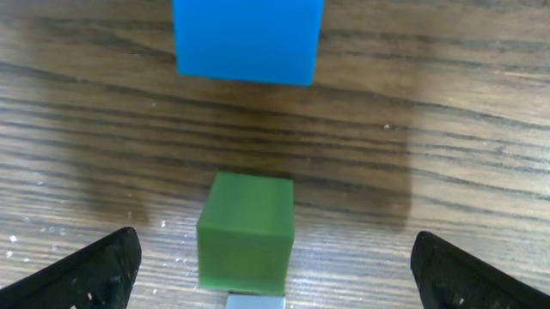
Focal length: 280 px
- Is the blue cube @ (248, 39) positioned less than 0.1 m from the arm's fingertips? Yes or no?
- yes
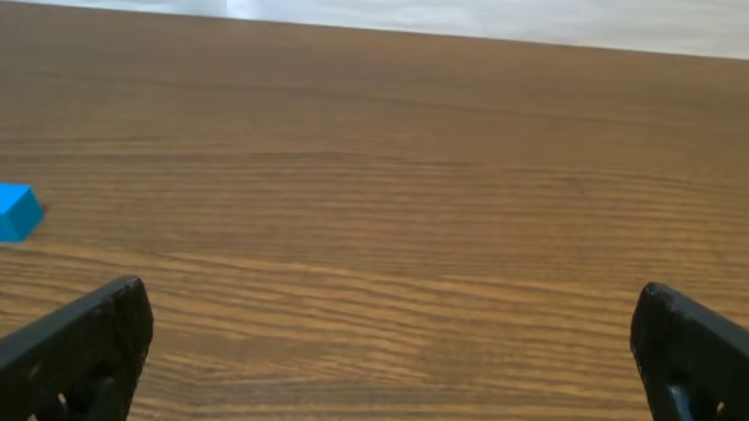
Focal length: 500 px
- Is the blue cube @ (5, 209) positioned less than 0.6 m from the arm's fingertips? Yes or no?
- yes
